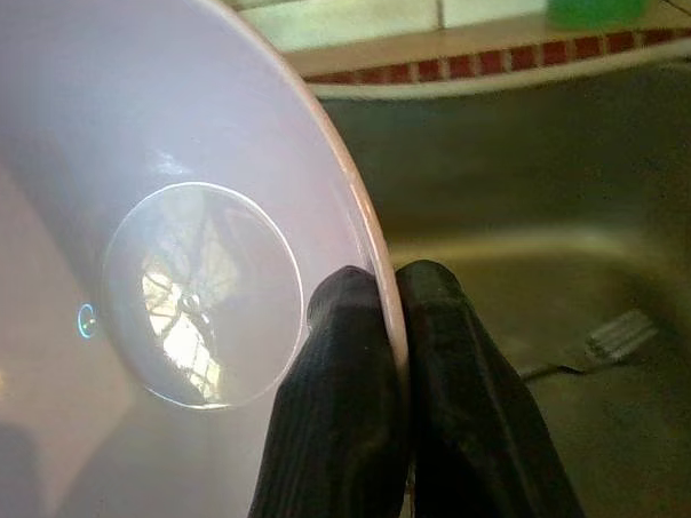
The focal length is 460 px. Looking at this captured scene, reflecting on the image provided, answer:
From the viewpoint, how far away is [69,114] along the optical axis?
0.111 metres

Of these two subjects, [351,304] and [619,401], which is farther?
[619,401]

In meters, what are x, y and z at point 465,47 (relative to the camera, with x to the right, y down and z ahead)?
(0.084, -0.149, 0.317)

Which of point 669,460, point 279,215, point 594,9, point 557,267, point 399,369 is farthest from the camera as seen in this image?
point 557,267

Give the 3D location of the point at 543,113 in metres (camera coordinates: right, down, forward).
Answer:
(0.126, -0.092, 0.287)

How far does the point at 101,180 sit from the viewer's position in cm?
12.3

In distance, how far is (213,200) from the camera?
12.0 centimetres

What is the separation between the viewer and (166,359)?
13.0 centimetres

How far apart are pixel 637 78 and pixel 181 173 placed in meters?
0.273

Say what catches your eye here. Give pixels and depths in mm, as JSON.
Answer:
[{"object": "single fork", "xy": [604, 341], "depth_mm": 307}]

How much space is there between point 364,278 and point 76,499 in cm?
10.6

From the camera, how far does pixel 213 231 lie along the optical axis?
0.122 metres

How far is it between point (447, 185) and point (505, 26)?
0.408ft

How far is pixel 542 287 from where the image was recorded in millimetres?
343

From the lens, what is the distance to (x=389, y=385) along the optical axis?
0.062 metres

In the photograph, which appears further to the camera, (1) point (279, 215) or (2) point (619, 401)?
(2) point (619, 401)

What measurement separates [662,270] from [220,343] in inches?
12.41

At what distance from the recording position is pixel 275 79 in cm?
7.3
